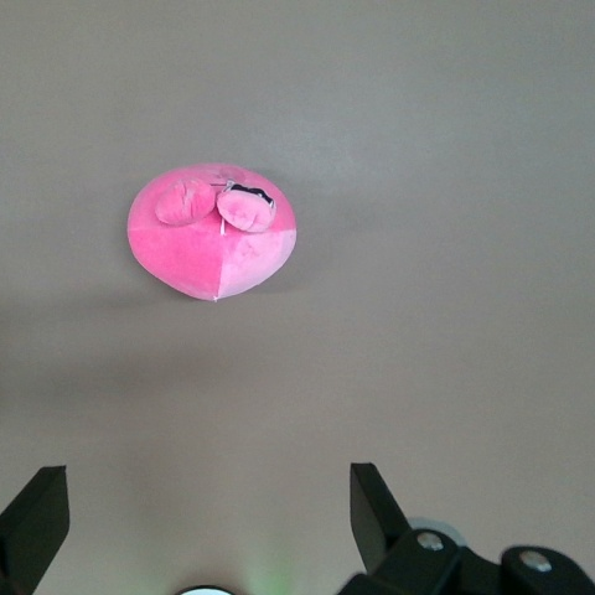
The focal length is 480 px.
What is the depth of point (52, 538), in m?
0.14
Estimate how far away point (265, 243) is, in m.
0.48
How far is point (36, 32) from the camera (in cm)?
56.8
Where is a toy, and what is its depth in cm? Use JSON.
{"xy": [213, 236], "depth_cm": 46.1}
